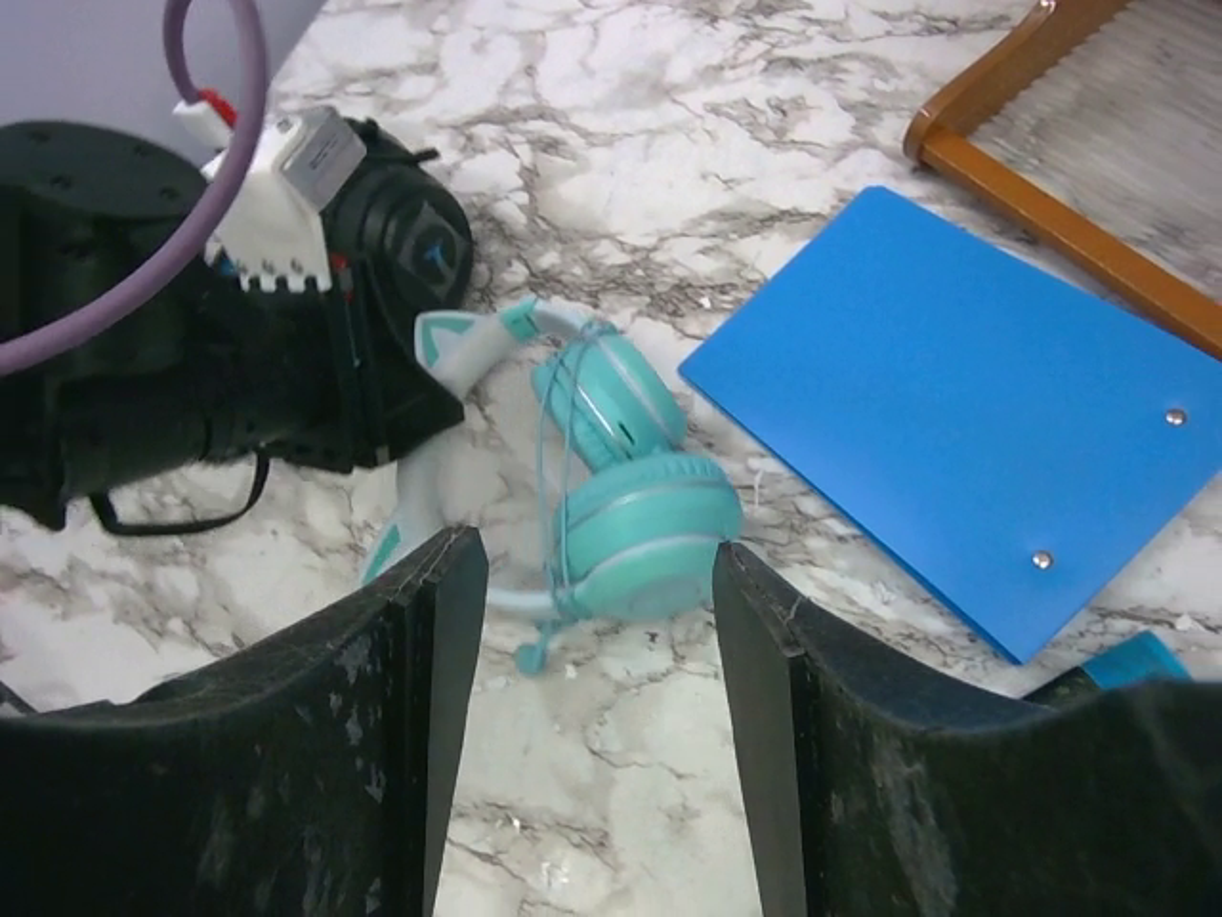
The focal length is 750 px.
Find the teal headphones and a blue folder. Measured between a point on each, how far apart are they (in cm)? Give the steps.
Teal headphones: pixel (634, 535), depth ≈ 30.4 cm
Blue folder: pixel (1012, 430), depth ≈ 34.9 cm
Difference in the image plane ≈ 18.4 cm
Depth difference = 34.9 − 30.4 = 4.5 cm
Total distance = √(difference in the image plane² + depth difference²) = √(18.4² + 4.5²) = 18.9 cm
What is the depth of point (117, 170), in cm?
22.5
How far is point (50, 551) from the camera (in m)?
0.53
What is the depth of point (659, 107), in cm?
50.6
